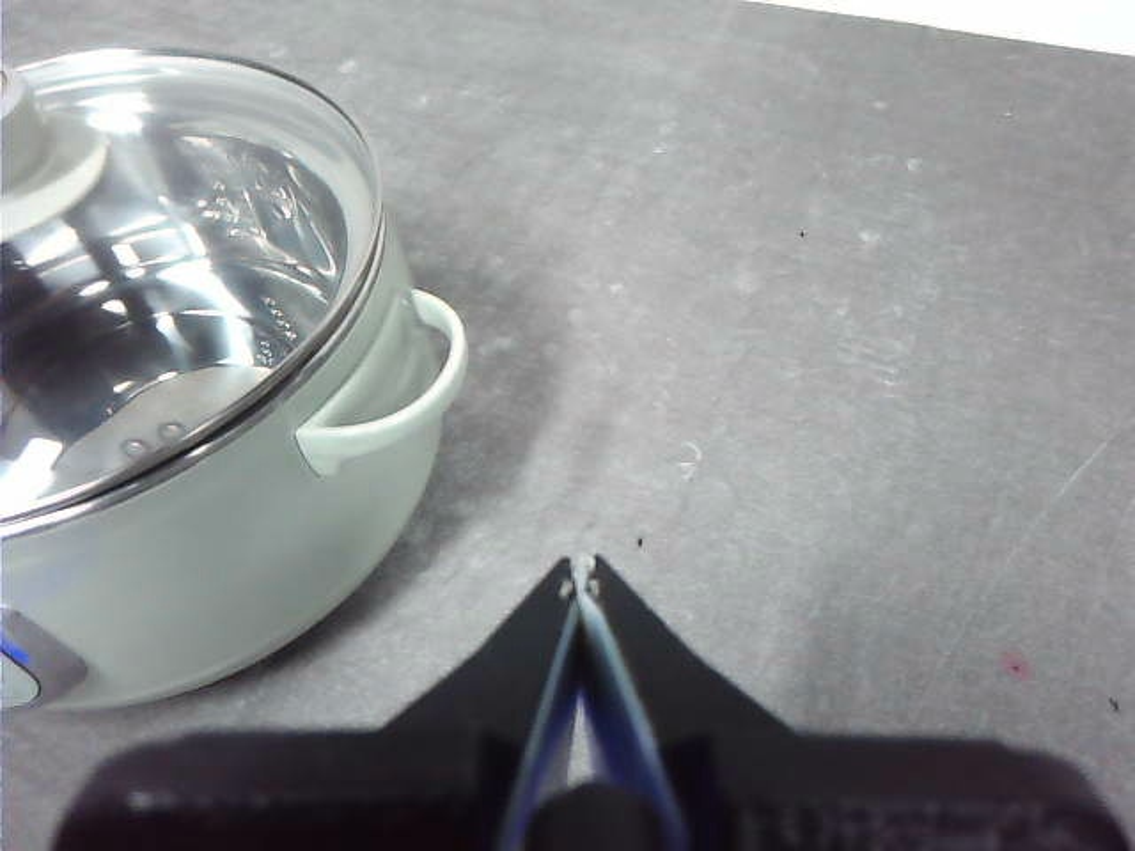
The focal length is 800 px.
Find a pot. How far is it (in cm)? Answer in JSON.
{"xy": [155, 554], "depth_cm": 24.1}
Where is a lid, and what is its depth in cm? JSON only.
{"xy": [190, 211], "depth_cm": 37.3}
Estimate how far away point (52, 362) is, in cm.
36.9
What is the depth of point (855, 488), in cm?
37.2
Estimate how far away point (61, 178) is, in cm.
32.2
